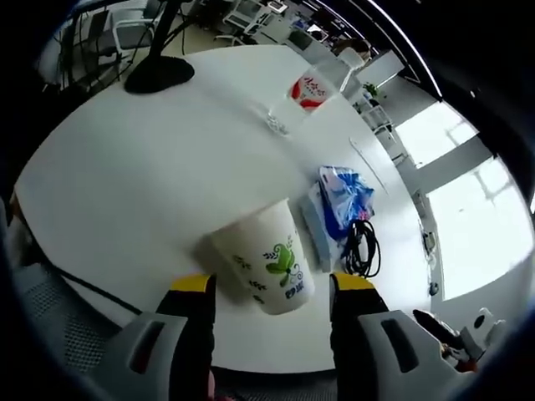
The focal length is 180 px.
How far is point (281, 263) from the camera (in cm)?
11.1
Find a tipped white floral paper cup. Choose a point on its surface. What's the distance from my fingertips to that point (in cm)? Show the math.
Where the fingertips would meet: at (269, 267), depth ≈ 12.4 cm
Tipped white floral paper cup: at (267, 263), depth ≈ 10.9 cm
Ahead = object depth - fingertip depth = 10.9 - 12.4 = -1.5 cm
Right of the fingertips ≈ -0.1 cm
Down from the fingertips ≈ -0.9 cm
Total distance = sqrt(ahead^2 + right^2 + down^2) = sqrt((-1.5)^2 + (-0.1)^2 + (-0.9)^2) = 1.8 cm
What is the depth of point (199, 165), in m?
0.164
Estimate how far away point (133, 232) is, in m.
0.105
